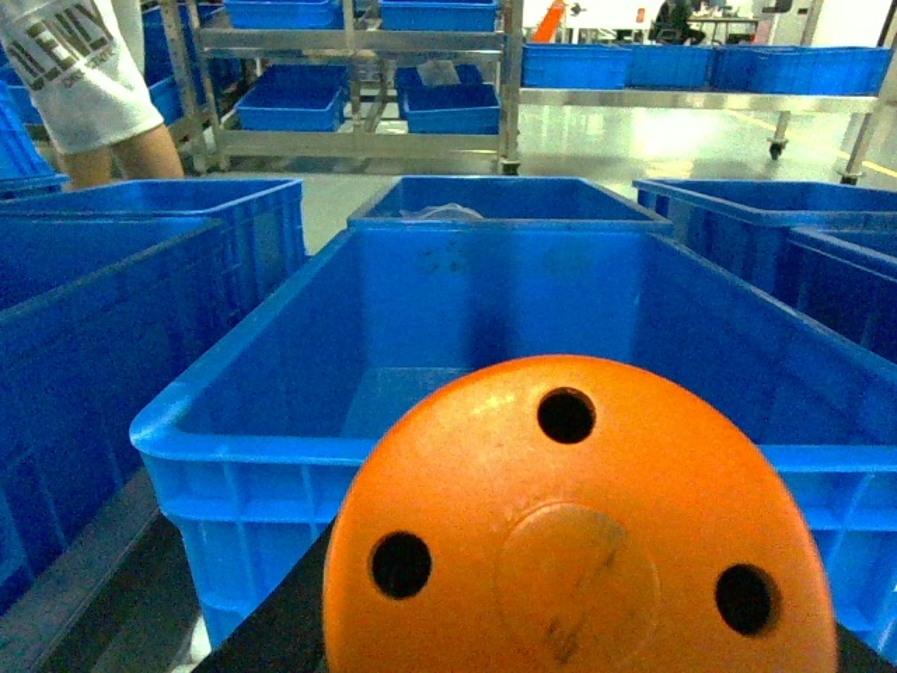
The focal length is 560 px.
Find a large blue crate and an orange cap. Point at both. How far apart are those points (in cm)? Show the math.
Large blue crate: pixel (571, 290), depth ≈ 59.9 cm
Orange cap: pixel (562, 515), depth ≈ 6.4 cm
Gap in the image plane ≈ 13.4 cm
Depth gap = 59.9 - 6.4 = 53.5 cm
Straight-line distance = √(gap in the image plane² + depth gap²) = √(13.4² + 53.5²) = 55.2 cm
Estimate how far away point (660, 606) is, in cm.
6.0
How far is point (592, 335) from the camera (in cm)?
61.7
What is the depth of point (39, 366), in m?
0.33
